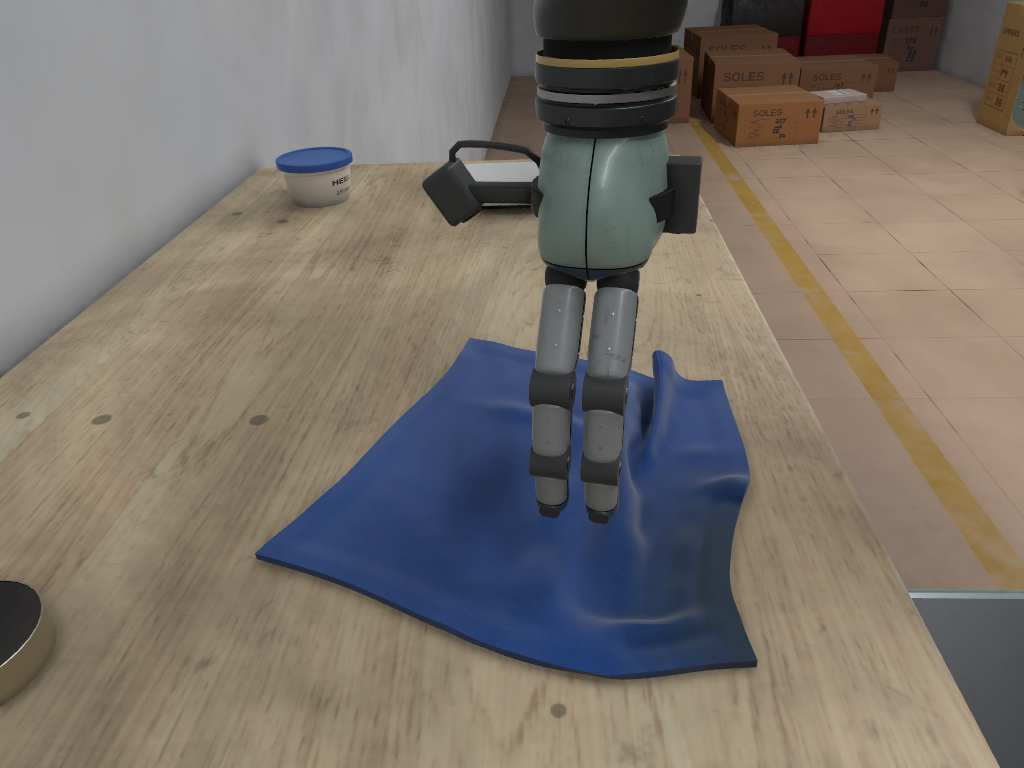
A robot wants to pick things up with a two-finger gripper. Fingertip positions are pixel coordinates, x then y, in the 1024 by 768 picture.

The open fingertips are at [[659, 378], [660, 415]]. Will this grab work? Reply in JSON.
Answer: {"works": false, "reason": "finger_hits_object"}

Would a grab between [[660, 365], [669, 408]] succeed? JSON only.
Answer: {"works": false, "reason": "finger_hits_object"}

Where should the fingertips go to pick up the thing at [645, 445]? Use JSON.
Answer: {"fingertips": [[632, 403], [686, 415]]}

